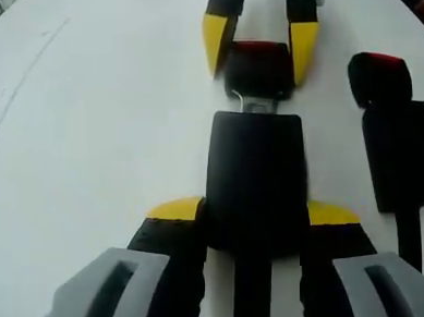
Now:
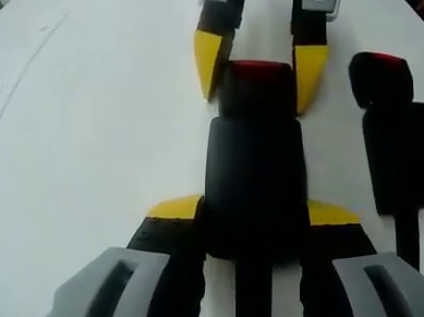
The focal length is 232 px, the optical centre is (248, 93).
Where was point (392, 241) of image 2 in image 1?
[394, 239]
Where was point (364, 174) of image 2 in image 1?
[364, 173]
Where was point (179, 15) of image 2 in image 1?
[179, 19]
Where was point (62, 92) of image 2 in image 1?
[64, 94]
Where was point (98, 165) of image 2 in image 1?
[99, 165]
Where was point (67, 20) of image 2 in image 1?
[68, 24]
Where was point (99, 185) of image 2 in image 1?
[100, 186]
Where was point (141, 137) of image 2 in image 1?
[142, 138]
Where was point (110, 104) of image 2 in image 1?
[111, 106]
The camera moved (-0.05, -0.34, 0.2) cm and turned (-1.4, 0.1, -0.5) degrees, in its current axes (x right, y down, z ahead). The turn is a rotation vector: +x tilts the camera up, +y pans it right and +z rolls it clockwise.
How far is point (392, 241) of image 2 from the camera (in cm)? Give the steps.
Same point in image 1: (394, 239)
Lens distortion: too large to triangulate
Depth: about 10.5 cm
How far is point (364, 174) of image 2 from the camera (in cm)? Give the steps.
Same point in image 1: (364, 173)
Lens distortion: too large to triangulate
Depth: about 13.7 cm
